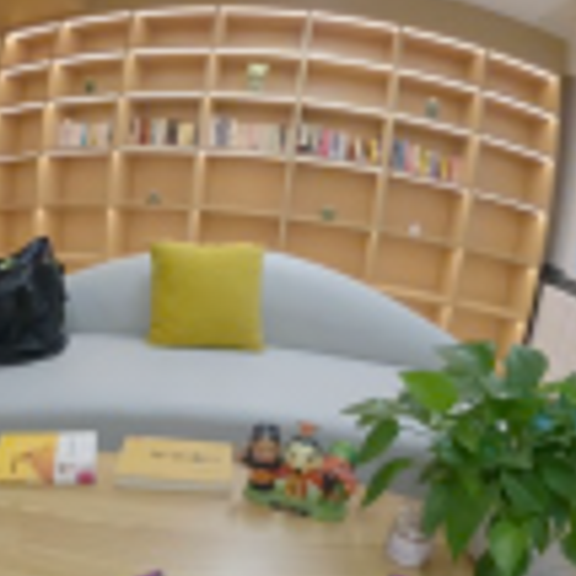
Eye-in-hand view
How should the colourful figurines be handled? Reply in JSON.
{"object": "colourful figurines", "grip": "gentle but secure", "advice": "Lift slowly from the base and avoid squeezing the heads or small parts."}
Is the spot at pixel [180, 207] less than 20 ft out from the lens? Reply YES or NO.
YES
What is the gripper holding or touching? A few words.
Nothing that can be seen.
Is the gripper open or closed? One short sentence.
The gripper isn't visible in this photo, so I can't tell.
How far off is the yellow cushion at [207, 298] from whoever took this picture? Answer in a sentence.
The yellow cushion at [207, 298] lies at roughly 5.3 ft from the camera.
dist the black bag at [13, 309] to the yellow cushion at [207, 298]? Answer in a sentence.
The estimated distance from the yellow cushion at [207, 298] to the black bag at [13, 309] is 2.2 ft.
